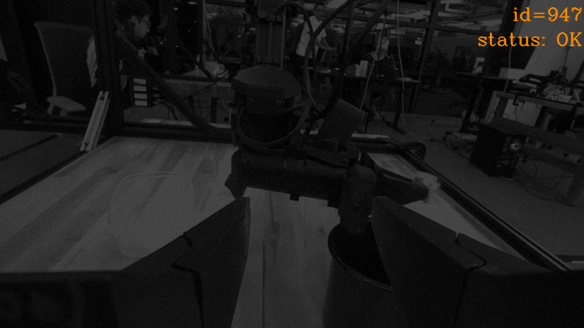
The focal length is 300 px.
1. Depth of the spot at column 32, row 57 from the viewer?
~3.12 m
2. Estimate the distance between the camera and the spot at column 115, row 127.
~0.69 m
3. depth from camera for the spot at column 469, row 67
~4.19 m
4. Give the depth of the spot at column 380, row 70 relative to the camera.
~3.89 m
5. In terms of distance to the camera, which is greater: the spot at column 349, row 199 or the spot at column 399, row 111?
the spot at column 399, row 111
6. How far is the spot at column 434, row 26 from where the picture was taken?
~4.10 m
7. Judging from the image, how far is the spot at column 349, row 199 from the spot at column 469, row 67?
~4.88 m
